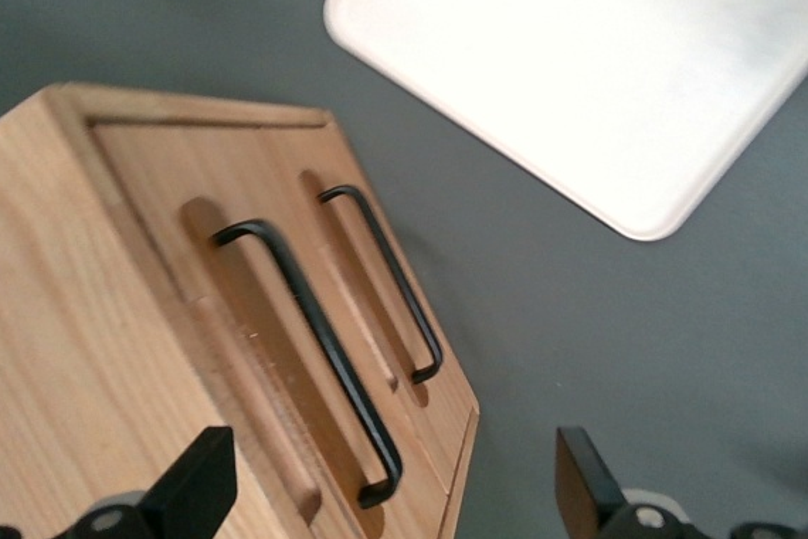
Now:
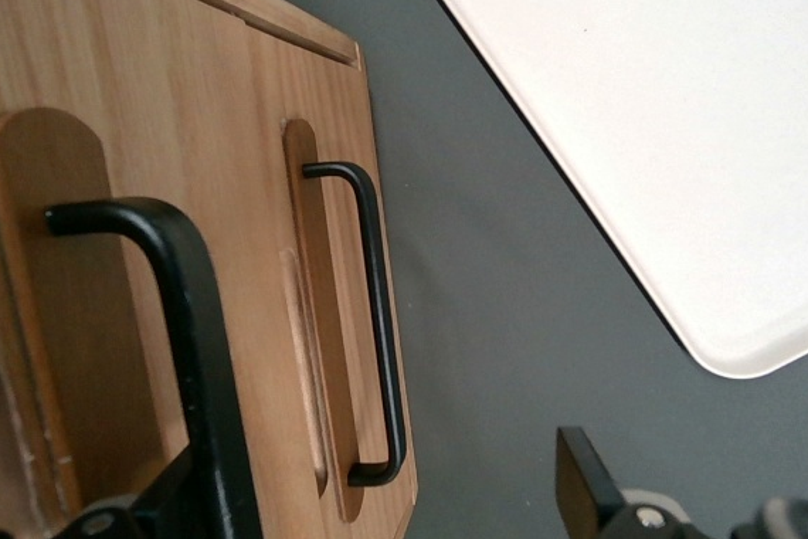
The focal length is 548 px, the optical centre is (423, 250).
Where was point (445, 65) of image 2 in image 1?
[388, 104]
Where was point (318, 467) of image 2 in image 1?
[388, 376]
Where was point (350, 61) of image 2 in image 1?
[326, 124]
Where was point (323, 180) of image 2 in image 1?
[334, 202]
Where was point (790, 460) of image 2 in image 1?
[723, 283]
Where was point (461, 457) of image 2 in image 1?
[500, 369]
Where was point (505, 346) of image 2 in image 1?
[499, 277]
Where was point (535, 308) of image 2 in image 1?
[508, 243]
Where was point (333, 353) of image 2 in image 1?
[375, 305]
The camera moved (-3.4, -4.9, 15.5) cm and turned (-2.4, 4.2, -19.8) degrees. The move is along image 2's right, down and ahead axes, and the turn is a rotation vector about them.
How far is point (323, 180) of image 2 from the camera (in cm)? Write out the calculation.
Match in image 1: (334, 202)
Lens distortion: small
Corrected for the turn = (334, 202) rotated by (2.4, -4.2, 19.8) degrees = (318, 144)
Disparity in y = 144 − 180 = -36 px
Pixels from centre = 144 − 250 = -106 px
Depth = (focal length × move down − pixels from centre × move ahead) ÷ disparity = (548 × (-4.9) − (-106) × 15.5) ÷ (-36) = (-2685.2 − (-1643)) ÷ (-36) = -1042.2 ÷ (-36) = 29.0 cm
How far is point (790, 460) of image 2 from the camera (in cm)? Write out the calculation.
Match in image 1: (723, 283)
Lens distortion: small
Corrected for the turn = (723, 283) rotated by (2.4, -4.2, 19.8) degrees = (649, 349)
Disparity in x = 649 − 790 = -141 px
Pixels from centre = 649 − 423 = 226 px
Depth = (focal length × move right − pixels from centre × move ahead) ÷ disparity = (548 × (-3.4) − 226 × 15.5) ÷ (-141) = (-1863.2 − 3503) ÷ (-141) = -5366.2 ÷ (-141) = 38.1 cm
